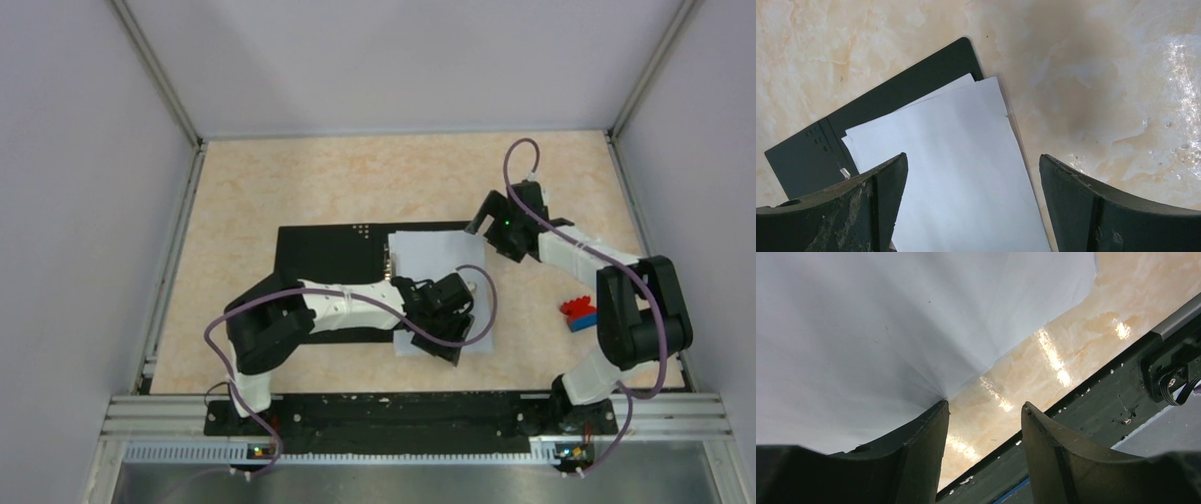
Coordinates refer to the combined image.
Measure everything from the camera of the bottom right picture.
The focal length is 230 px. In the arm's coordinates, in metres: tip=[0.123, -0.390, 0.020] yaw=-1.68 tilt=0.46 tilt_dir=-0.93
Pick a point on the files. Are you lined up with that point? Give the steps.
Files: pixel (887, 320)
Spot straight below the gripper: (976, 397)
Gap right in the image ≈ -0.046 m
Gap up in the image ≈ 0.061 m
Image right, in the arm's axes = (cos(yaw), sin(yaw)) = (cos(-1.68), sin(-1.68)) = (-0.109, -0.994)
Image up, in the arm's axes = (-sin(yaw), cos(yaw)) = (0.994, -0.109)
Move = gap right × image right + gap up × image up = -0.046 × (-0.109, -0.994) + 0.061 × (0.994, -0.109) = (0.066, 0.039) m
Goal = tip + move = (0.123, -0.390) + (0.066, 0.039) = (0.189, -0.351) m
Length of the move = √(0.066² + 0.039²) = 0.077 m
Lined up (within 0.02 m)? 0.077 ≥ 0.02, so no
